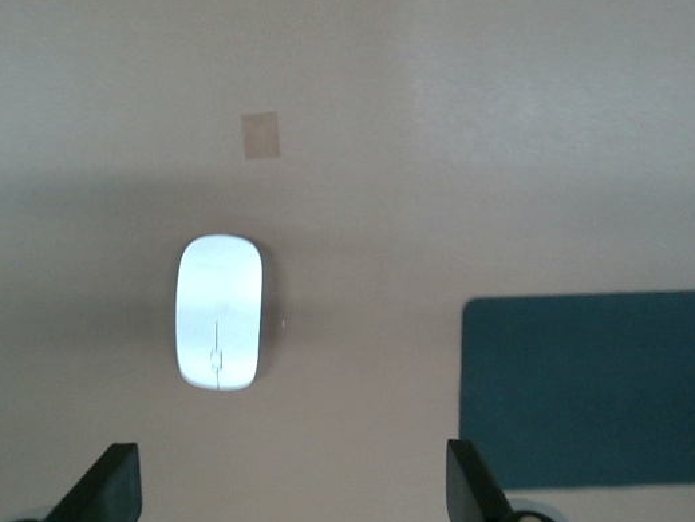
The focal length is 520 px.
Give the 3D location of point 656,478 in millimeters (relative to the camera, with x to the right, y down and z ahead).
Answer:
(252, 178, 432)

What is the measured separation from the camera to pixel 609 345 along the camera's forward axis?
402 millimetres

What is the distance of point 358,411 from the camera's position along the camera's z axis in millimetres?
404

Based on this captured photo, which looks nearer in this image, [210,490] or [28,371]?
[28,371]

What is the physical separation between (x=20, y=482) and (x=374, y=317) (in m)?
0.31

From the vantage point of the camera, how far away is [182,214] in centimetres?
36.1

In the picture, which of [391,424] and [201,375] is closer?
[201,375]

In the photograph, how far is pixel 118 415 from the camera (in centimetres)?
39.4

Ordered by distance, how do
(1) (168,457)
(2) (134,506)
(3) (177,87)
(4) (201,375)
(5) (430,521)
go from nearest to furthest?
(2) (134,506) < (3) (177,87) < (4) (201,375) < (1) (168,457) < (5) (430,521)

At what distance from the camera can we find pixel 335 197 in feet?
1.20

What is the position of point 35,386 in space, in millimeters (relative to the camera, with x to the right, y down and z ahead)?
(-238, 95, 384)

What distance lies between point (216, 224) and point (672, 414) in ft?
1.26

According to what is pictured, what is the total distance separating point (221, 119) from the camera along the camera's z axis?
0.35m

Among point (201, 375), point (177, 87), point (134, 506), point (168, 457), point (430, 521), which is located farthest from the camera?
point (430, 521)

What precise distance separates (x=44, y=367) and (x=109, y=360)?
4.9 cm

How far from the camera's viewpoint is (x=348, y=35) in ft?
1.11

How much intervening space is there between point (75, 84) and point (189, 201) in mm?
106

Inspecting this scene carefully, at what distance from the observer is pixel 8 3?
0.32 metres

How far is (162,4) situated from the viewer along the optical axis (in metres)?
0.33

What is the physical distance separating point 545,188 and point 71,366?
372 millimetres

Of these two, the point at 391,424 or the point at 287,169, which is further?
the point at 391,424

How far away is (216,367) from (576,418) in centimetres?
28.2

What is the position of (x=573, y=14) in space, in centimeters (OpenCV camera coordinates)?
(14.9, -16.3, 34.4)
